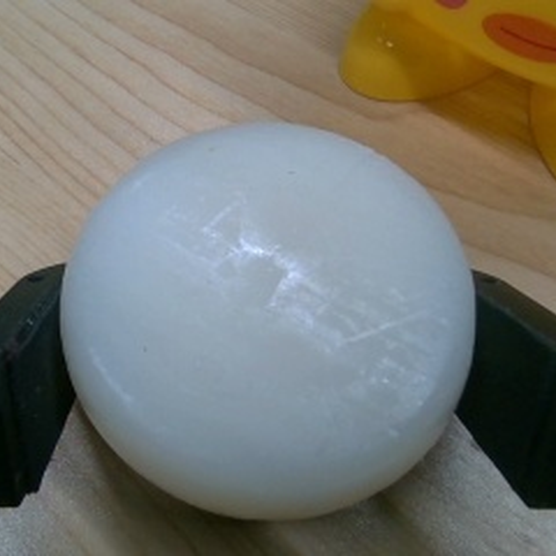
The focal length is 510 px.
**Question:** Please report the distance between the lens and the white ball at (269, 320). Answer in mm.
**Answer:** approx. 69 mm

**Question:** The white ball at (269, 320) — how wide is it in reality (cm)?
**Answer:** approx. 6.2 cm

